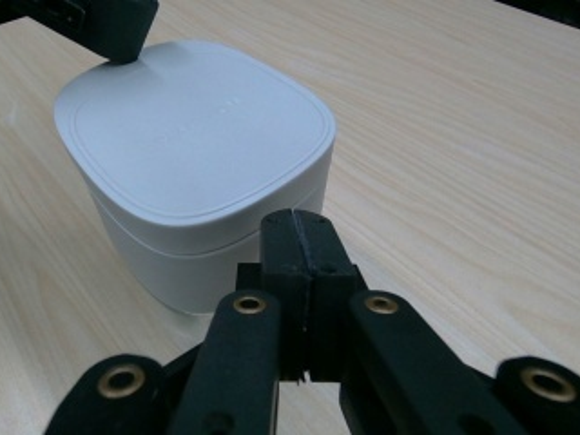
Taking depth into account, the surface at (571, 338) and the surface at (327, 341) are 8 in apart.
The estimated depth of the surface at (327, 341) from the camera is 3 in.
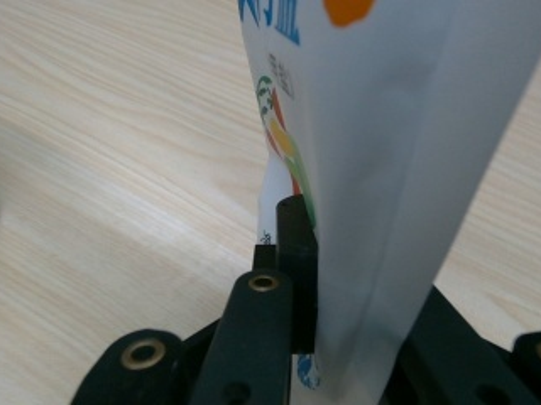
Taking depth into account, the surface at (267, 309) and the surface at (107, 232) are 6 in apart.
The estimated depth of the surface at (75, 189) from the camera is 8 in.
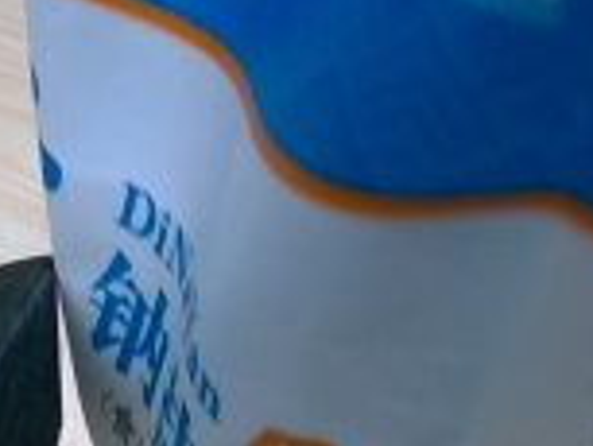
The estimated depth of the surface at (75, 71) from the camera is 3 in.
